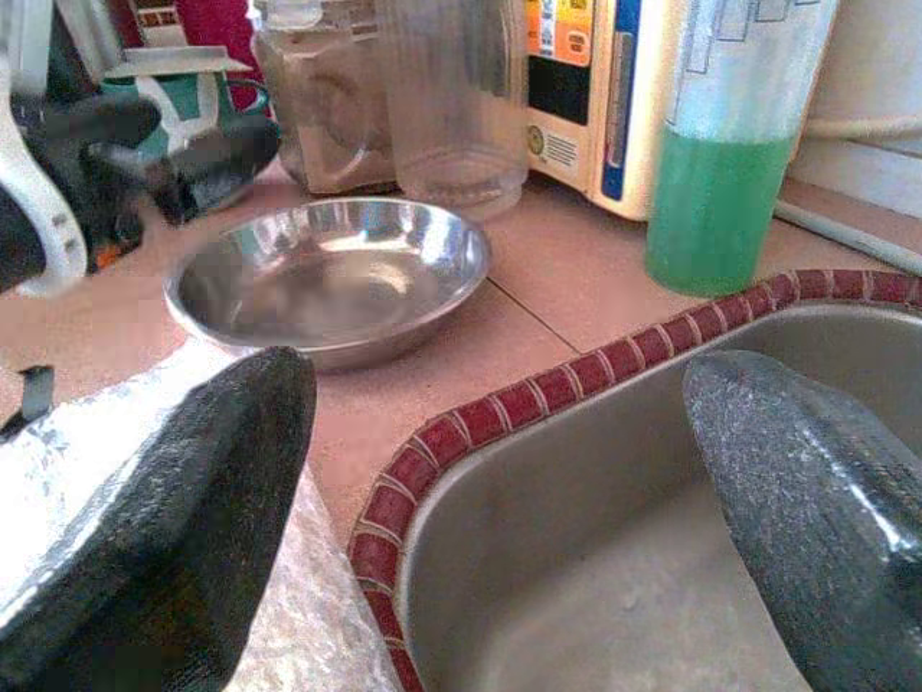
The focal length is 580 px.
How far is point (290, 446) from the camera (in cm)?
8.7
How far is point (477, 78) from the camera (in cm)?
36.8
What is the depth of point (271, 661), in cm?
14.6
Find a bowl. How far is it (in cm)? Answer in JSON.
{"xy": [332, 274], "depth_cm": 35.3}
